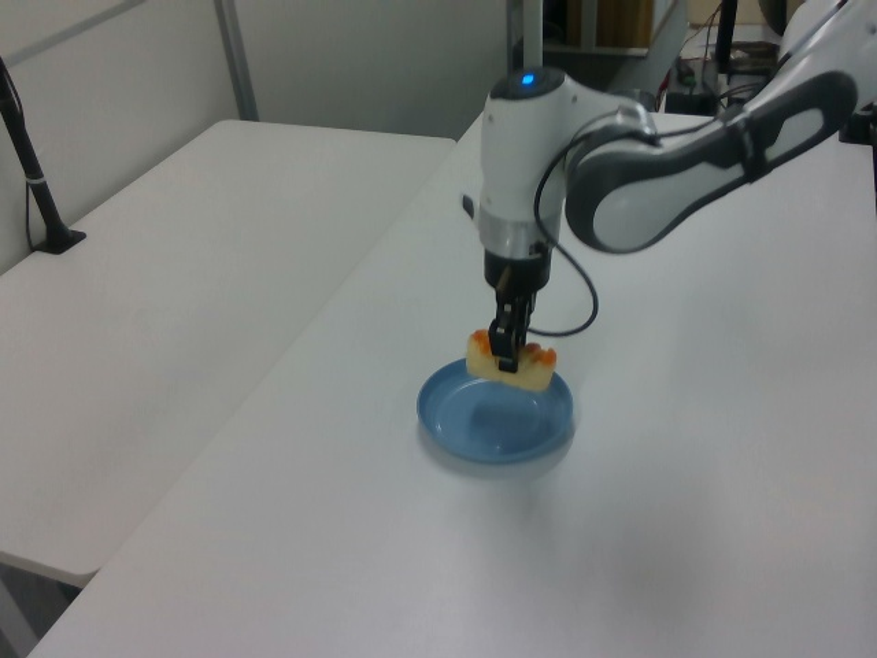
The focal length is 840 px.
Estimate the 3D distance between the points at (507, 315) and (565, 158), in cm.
18.9
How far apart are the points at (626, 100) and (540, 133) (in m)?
0.103
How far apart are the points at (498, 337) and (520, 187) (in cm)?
18.3
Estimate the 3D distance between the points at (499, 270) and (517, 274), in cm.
2.0
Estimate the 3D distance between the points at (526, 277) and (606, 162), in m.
0.194
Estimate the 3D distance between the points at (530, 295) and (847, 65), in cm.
39.7
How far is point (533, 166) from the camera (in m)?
0.799
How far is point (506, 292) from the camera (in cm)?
91.1
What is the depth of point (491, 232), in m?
0.864
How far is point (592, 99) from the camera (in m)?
0.789
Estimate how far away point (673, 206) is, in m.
0.734
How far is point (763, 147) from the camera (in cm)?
71.2
